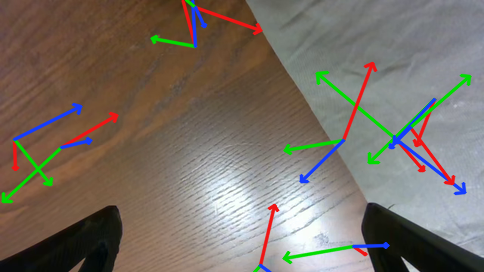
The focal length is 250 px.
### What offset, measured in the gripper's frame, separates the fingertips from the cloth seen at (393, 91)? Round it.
Shift 5 inches right, 1 inch up and 5 inches forward.

